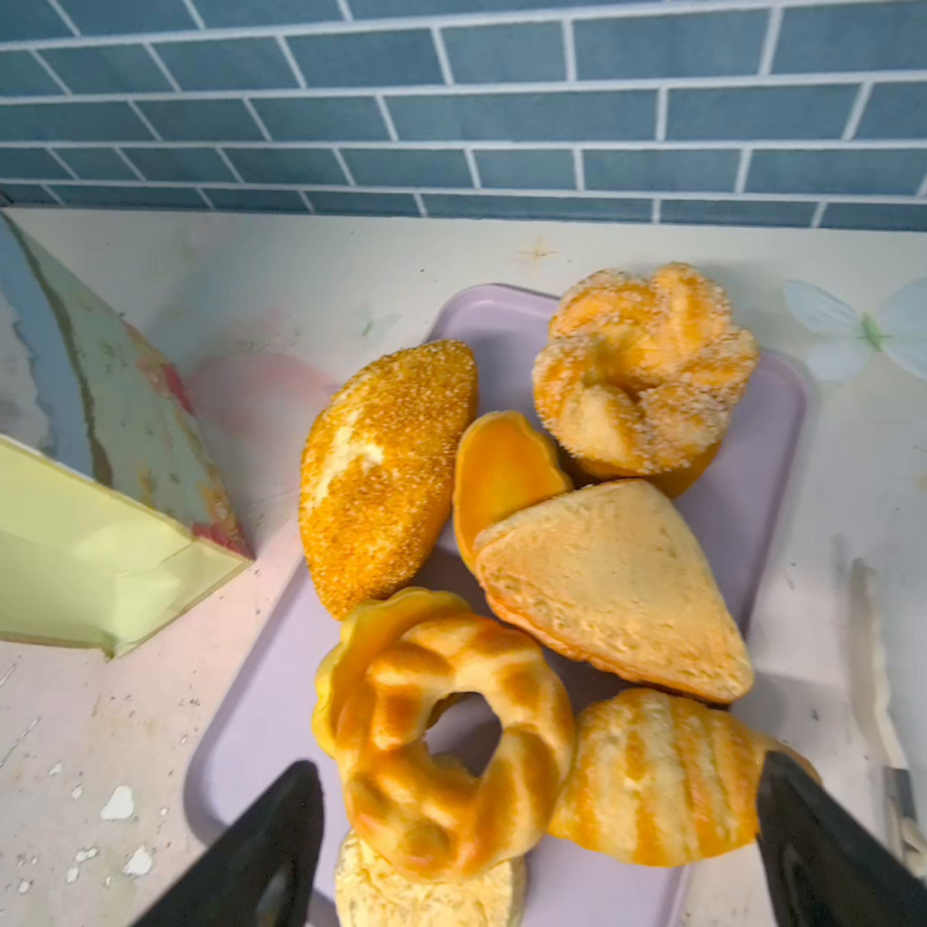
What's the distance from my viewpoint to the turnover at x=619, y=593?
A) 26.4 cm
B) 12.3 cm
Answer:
A
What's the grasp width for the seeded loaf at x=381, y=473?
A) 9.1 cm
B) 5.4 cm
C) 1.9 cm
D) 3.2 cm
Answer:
A
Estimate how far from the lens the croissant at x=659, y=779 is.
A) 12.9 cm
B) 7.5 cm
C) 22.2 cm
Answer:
C
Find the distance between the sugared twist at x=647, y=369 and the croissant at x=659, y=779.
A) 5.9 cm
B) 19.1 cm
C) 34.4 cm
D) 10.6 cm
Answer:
B
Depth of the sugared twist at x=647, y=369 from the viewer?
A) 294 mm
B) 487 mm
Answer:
A
